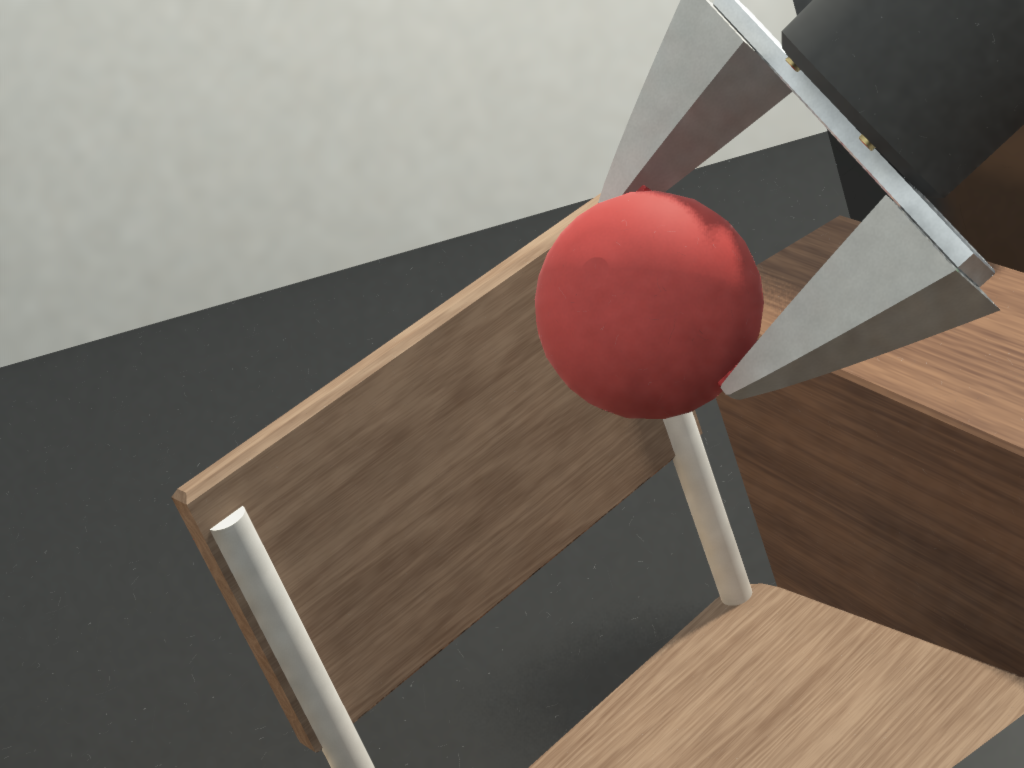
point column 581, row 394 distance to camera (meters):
0.46
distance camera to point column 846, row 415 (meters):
1.43
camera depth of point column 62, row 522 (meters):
3.05
